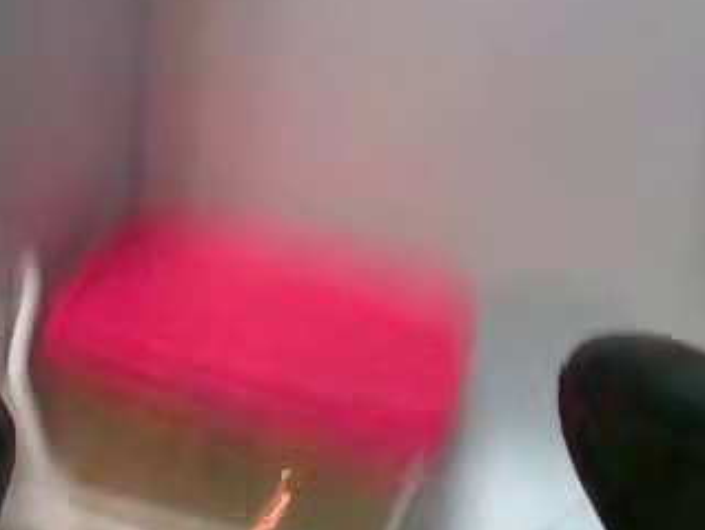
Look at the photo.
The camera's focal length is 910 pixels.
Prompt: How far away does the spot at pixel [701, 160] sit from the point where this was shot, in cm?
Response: 24.5 cm

